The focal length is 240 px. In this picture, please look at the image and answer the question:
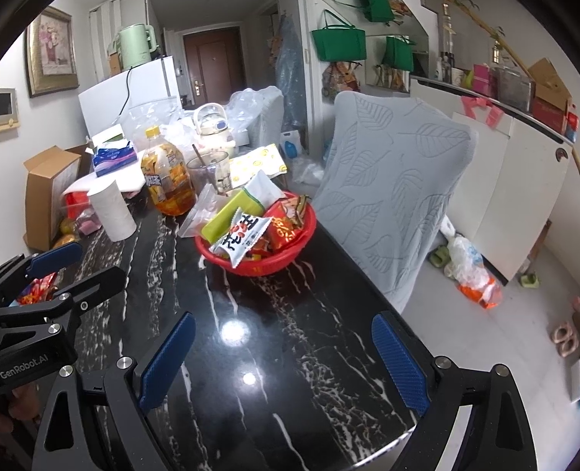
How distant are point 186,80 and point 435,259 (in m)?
3.922

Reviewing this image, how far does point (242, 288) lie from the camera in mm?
320

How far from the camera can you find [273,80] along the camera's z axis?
2.599 meters

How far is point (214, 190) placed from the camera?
320mm

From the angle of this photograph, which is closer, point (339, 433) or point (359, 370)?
point (339, 433)

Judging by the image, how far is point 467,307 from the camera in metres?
0.985

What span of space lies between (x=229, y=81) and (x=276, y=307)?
13.178 feet

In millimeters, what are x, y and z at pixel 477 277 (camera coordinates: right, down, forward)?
(1071, 221, 1012)

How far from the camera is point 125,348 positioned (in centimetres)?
24.0

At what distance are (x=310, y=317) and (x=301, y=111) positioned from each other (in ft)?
6.964

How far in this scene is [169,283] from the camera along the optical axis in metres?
0.332

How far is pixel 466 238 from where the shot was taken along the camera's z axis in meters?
1.180

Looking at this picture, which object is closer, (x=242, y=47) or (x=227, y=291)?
(x=227, y=291)

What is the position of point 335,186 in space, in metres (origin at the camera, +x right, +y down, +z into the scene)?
(0.135, -0.147, 0.680)

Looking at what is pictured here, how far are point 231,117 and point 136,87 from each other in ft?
1.937

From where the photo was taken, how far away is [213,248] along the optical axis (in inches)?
11.16

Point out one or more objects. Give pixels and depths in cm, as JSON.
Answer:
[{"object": "tea bottle", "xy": [168, 180], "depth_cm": 41.9}, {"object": "black marble table", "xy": [289, 329], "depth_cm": 26.7}, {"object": "paper roll", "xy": [112, 211], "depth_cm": 39.1}, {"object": "white peanut packet", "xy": [243, 236], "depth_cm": 27.3}, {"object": "leaf-print cover", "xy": [396, 187], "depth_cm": 51.2}, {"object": "green packet", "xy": [229, 212], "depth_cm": 29.9}]

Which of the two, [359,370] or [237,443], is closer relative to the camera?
[237,443]
